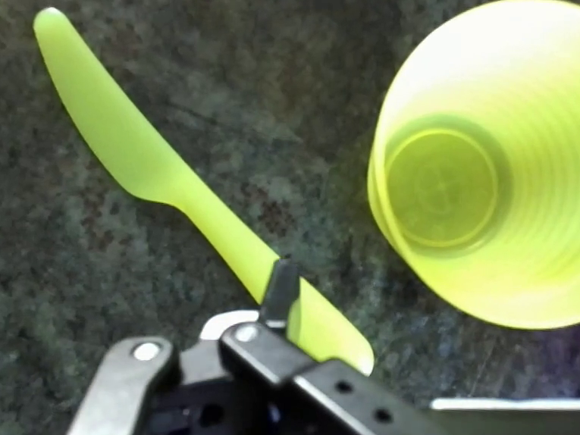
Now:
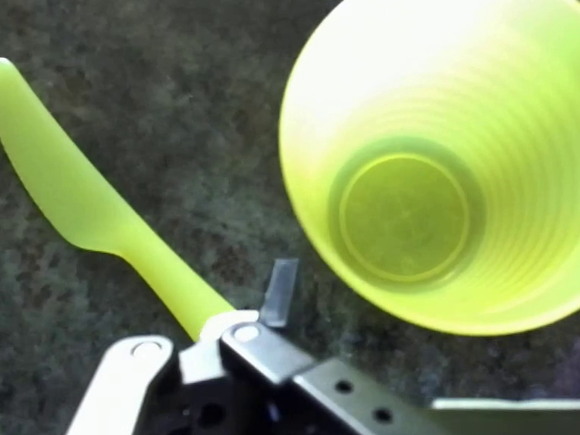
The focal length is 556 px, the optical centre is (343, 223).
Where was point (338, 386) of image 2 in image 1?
on the gripper
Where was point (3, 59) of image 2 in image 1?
[54, 9]
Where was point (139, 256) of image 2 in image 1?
[192, 207]
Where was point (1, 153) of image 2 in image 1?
[59, 104]
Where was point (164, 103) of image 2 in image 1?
[211, 60]
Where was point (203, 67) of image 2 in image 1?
[248, 24]
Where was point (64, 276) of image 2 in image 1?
[125, 222]
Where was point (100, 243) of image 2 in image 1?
[156, 194]
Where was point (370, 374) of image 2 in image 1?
[394, 315]
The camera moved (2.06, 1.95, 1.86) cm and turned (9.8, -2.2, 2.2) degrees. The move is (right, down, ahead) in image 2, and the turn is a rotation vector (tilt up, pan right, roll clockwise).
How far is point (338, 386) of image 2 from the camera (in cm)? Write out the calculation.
Same point in image 1: it moves with the camera, so can't triangulate
Depth by eye ≈ 9.2 cm
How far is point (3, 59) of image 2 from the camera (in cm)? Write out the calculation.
Same point in image 1: (54, 9)
Lens distortion: small
Corrected for the turn = (54, 9) rotated by (-9.8, 2.2, -2.2) degrees = (88, 125)
Disparity in x = 88 - 3 = 85 px
Pixels from centre = 88 - 343 = -255 px
Depth = (focal length × move right - pixels from centre × move ahead) / disparity = (556 × 2.06 - (-255) × 1.86) / 85 = (1145.36 - (-474.3)) / 85 = 1619.66 / 85 = 19.1 cm
